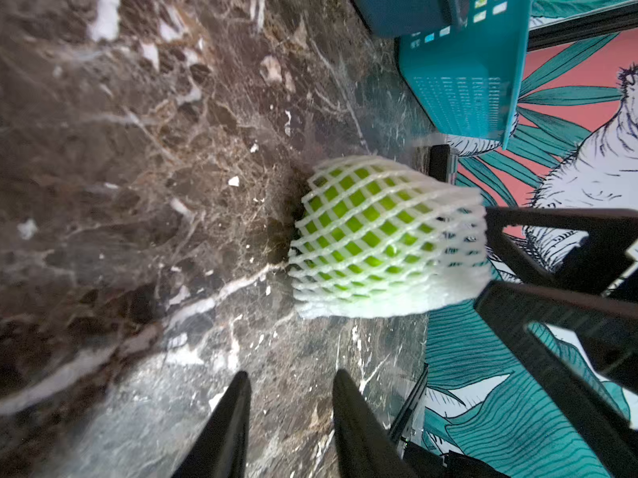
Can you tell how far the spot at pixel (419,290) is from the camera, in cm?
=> 13.9 cm
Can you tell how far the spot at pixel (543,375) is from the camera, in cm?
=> 11.0 cm
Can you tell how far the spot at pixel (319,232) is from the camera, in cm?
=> 14.4 cm
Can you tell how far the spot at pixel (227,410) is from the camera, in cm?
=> 7.3 cm
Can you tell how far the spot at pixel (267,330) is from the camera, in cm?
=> 14.9 cm
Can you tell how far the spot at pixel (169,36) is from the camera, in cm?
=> 8.6 cm
